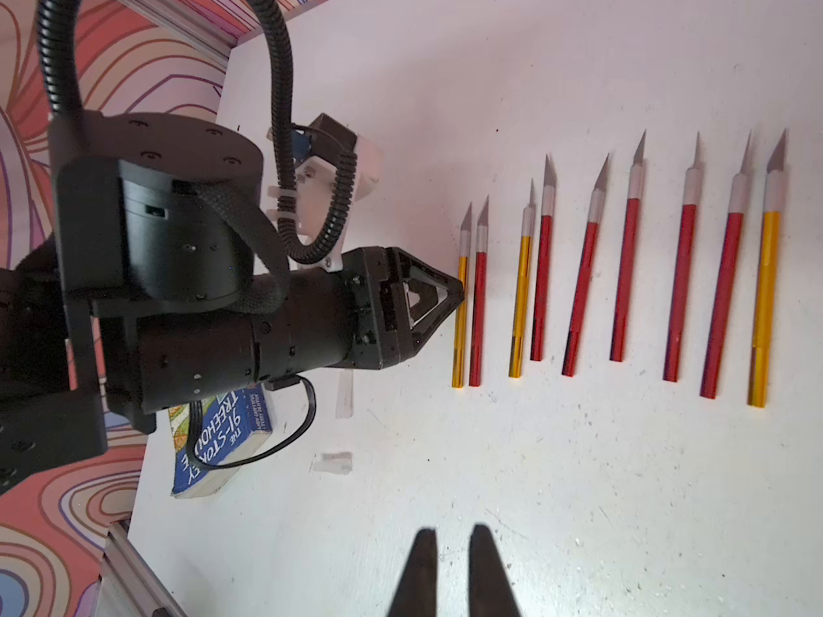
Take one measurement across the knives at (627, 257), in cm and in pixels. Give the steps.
Real size ≈ 13.8 cm
Opposite edges: (615, 361), (642, 135)
Apparent size = √((642 - 615)² + (361 - 135)²) = 228 px
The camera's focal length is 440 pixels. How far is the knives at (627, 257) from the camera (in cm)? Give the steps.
Depth = focal length × real size / apparent size = 440 × 13.8 / 228 = 26.6 cm
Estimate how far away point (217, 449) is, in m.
0.467
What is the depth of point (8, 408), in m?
0.166
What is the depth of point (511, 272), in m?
0.327
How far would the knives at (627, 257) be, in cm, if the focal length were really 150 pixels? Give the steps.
Depth = focal length × real size / apparent size = 150 × 13.8 / 228 = 9.1 cm
